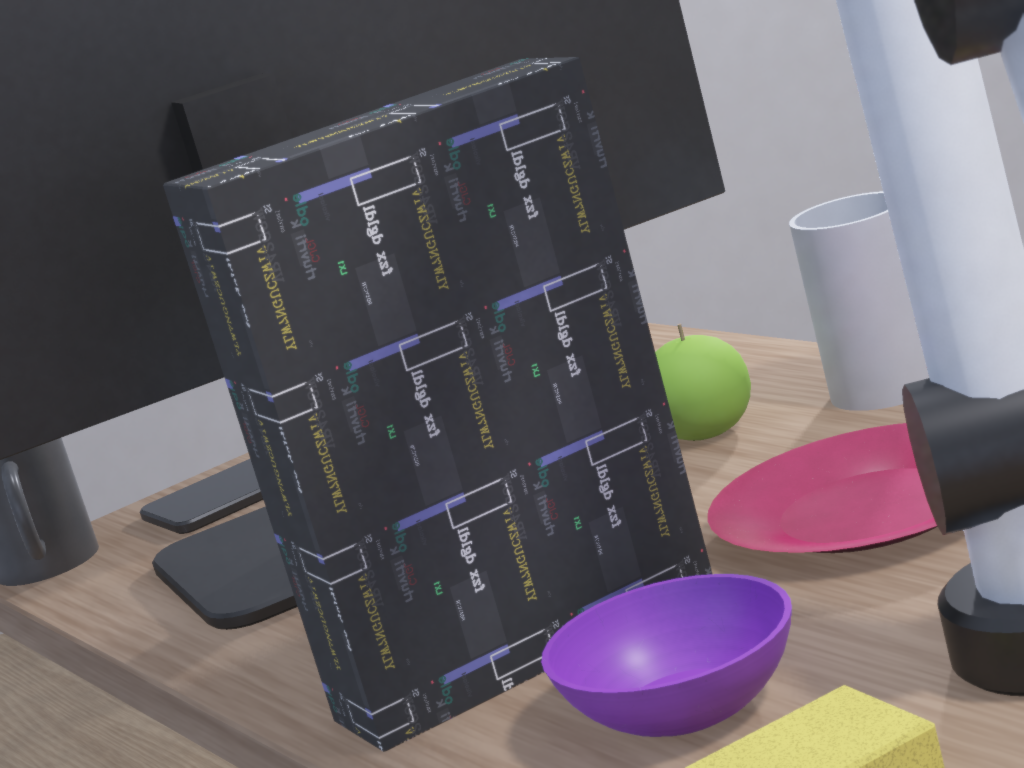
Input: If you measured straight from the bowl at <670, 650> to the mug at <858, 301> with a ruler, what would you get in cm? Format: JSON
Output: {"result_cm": 33.1}
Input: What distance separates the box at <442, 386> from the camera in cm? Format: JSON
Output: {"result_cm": 95.2}
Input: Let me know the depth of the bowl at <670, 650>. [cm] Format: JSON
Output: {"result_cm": 95.5}
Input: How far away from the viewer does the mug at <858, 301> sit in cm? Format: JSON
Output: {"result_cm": 120.8}
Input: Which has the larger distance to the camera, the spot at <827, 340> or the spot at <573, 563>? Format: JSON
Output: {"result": "spot at <827, 340>"}
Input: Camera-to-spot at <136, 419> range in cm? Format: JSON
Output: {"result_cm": 359.4}
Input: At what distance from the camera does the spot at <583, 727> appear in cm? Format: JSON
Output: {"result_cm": 93.0}
